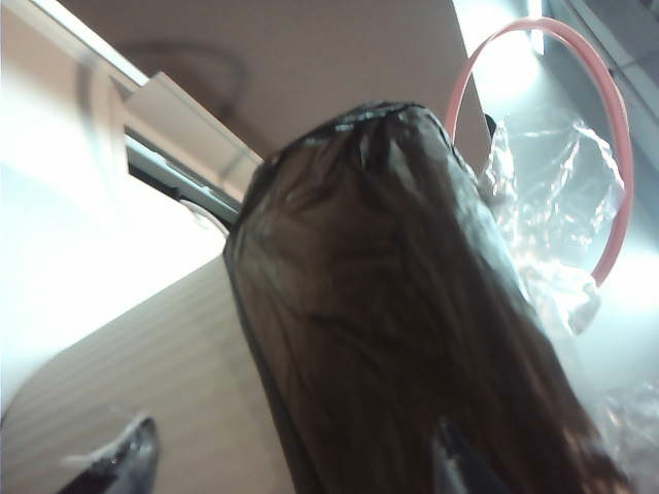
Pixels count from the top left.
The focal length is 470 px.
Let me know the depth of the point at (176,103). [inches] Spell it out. Twenty inches.
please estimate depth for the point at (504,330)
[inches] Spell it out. Five inches.
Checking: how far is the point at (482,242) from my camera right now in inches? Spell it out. Six inches.
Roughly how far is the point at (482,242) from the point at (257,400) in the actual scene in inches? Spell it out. Four inches.
